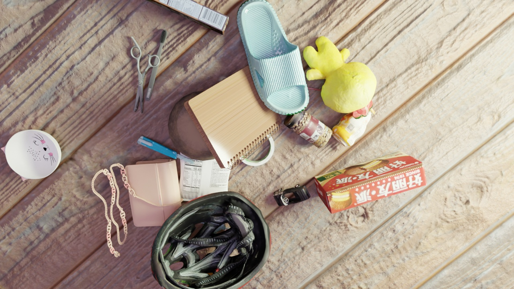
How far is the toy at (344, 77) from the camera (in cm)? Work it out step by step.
Opposite edges: (304, 48), (369, 107)
Actual size ~ 20.0 cm
Apparent size = sqrt((369 - 304)**2 + (107 - 48)**2) = 88 px
Focal length ~ 370 px
Depth = focal length * actual size / apparent size = 370 * 20.0 / 88 = 84.1 cm
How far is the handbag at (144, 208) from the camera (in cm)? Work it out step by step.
Opposite edges: (96, 172), (119, 255)
Actual size ~ 19.2 cm
Apparent size = sqrt((119 - 96)**2 + (255 - 172)**2) = 86 px
Depth = focal length * actual size / apparent size = 370 * 19.2 / 86 = 82.6 cm
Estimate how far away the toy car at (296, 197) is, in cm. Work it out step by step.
Opposite edges: (274, 199), (308, 191)
Actual size ~ 8.5 cm
Apparent size = sqrt((308 - 274)**2 + (199 - 191)**2) = 35 px
Depth = focal length * actual size / apparent size = 370 * 8.5 / 35 = 89.9 cm
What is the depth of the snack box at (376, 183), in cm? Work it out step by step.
Opposite edges: (318, 196), (422, 164)
Actual size ~ 26.3 cm
Apparent size = sqrt((422 - 318)**2 + (196 - 164)**2) = 109 px
Depth = focal length * actual size / apparent size = 370 * 26.3 / 109 = 89.3 cm
